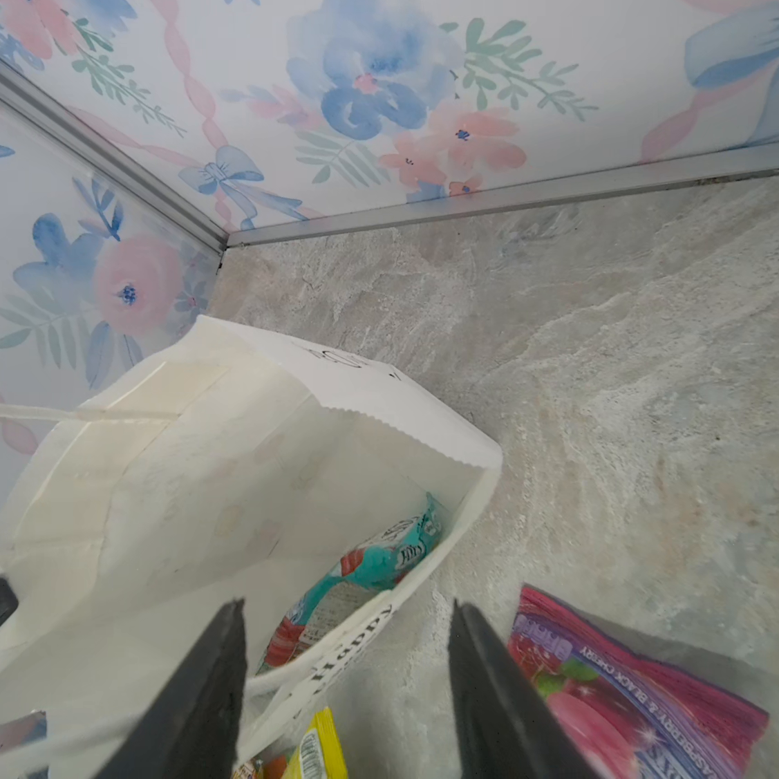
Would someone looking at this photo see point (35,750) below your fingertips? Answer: Yes.
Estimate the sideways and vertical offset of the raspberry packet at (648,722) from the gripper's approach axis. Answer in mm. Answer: Right by 159 mm, then down by 188 mm.
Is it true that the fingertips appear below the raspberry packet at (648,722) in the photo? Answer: No.
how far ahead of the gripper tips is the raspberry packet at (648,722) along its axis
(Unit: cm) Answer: 8.4 cm.
